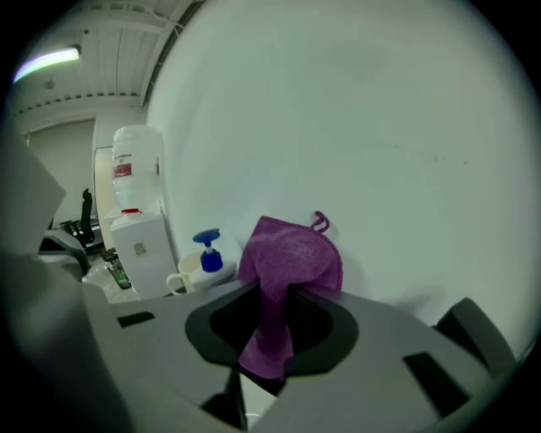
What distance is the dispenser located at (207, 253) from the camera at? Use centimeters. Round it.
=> 17
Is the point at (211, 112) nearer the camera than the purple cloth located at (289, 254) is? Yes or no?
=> no
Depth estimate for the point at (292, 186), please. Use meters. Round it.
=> 0.12
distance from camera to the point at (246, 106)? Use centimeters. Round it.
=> 13
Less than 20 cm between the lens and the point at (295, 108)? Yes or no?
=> yes
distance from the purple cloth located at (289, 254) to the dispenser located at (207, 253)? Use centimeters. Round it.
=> 13
